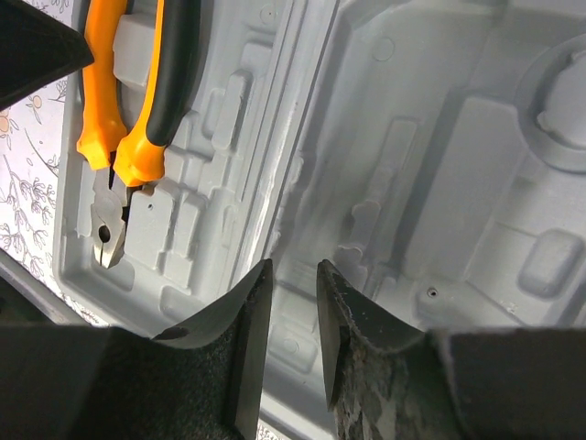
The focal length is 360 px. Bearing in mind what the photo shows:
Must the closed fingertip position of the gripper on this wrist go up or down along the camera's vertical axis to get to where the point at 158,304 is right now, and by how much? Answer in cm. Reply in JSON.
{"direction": "down", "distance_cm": 2.8}

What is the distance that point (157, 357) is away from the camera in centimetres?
3.7

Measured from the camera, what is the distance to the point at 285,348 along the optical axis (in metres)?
0.180

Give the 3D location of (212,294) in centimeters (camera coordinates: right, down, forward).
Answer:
(-4.3, 3.7, 18.7)

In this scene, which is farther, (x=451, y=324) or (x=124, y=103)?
(x=124, y=103)

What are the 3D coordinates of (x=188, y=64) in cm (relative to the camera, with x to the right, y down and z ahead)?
(-4.8, -7.1, 15.9)

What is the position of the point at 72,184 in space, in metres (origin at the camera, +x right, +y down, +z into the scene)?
(-0.127, -0.022, 0.202)

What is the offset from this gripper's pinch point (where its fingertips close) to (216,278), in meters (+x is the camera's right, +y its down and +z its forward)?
(-0.040, 0.009, 0.035)

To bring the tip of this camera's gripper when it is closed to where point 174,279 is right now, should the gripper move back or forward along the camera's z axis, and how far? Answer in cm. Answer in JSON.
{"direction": "forward", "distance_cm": 4.7}

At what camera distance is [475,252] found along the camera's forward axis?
13.9 cm

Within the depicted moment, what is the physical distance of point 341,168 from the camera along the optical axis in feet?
0.488

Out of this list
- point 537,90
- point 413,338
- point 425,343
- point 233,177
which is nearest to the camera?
point 425,343

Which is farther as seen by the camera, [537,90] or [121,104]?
[121,104]

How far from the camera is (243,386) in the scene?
70 mm

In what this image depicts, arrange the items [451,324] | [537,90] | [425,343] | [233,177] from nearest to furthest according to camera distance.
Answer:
[425,343], [537,90], [451,324], [233,177]

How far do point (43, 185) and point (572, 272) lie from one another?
299 millimetres

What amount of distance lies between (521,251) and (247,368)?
11.3cm

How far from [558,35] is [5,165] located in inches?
12.87

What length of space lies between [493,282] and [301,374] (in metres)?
0.095

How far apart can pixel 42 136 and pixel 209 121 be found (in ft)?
0.466

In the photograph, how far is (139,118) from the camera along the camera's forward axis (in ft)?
0.551

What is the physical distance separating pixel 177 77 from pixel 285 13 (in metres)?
0.055

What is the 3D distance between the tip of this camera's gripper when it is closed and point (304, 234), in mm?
19

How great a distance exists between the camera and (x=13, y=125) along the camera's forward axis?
9.59 inches

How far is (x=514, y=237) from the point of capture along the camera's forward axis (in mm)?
133

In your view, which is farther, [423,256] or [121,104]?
[121,104]

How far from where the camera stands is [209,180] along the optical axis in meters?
0.171
